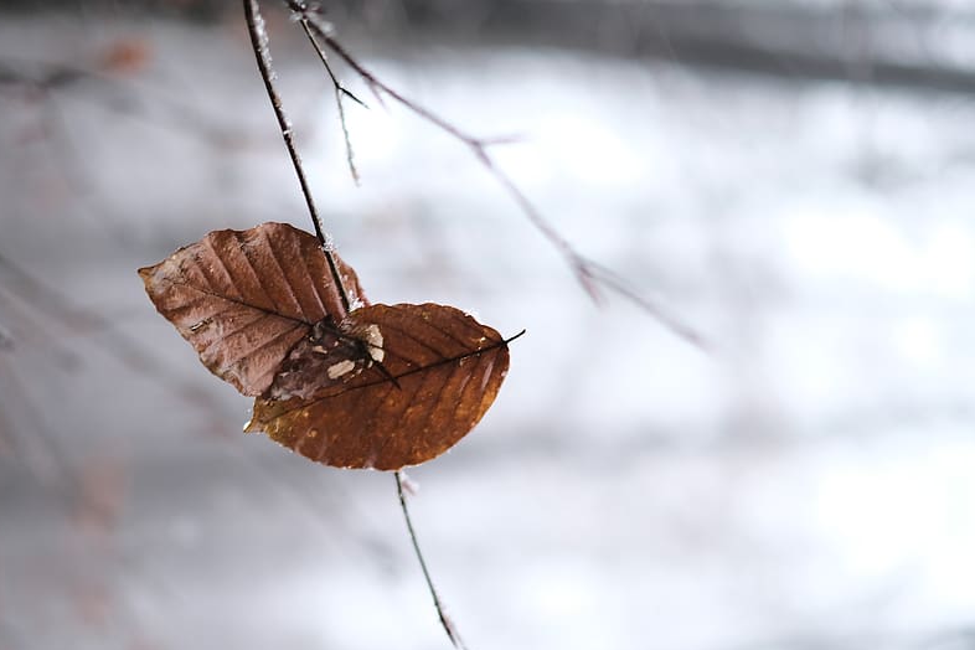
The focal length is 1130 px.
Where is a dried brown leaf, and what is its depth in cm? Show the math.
Location: (383, 387)
Opposite edges: (247, 427), (507, 352)
Size in the image = sqrt((507 - 247)^2 + (427 - 352)^2) = 271 px
Actual size: about 6.3 cm
Distance = focal length * actual size / size in the image = 1130 * 6.3 / 271 = 26.3 cm
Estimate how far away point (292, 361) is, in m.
0.26
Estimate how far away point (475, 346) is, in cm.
26.5
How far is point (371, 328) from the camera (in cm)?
26.2
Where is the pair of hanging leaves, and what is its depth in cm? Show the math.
Location: (328, 349)
Opposite edges: (146, 267), (479, 418)
Size in the image = sqrt((479 - 146)^2 + (418 - 267)^2) = 366 px
Actual size: about 8.5 cm
Distance = focal length * actual size / size in the image = 1130 * 8.5 / 366 = 26.2 cm
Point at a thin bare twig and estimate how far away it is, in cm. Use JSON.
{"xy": [429, 582], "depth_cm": 24.7}
